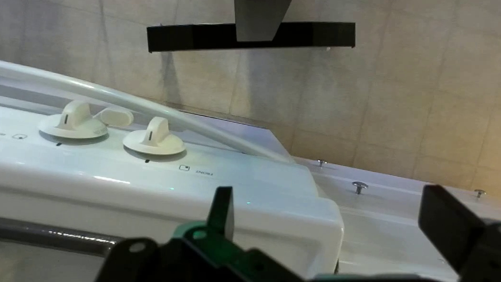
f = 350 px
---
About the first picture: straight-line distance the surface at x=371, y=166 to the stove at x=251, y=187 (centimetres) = 93.5
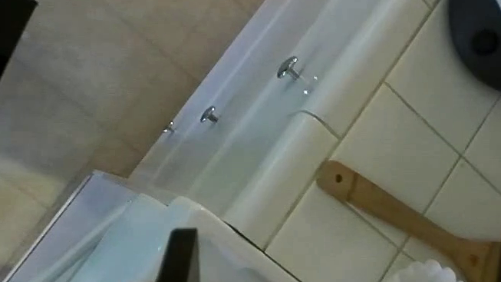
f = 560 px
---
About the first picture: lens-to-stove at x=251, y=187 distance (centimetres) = 29.6
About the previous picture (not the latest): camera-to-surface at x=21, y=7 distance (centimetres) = 106.5
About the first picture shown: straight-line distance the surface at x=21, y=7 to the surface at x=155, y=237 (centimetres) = 109.8
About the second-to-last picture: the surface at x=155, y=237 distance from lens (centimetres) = 26.5
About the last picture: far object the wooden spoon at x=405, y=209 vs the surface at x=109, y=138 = surface at x=109, y=138
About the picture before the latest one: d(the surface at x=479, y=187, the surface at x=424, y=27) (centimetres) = 57.6
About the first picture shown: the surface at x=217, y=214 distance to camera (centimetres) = 13.2
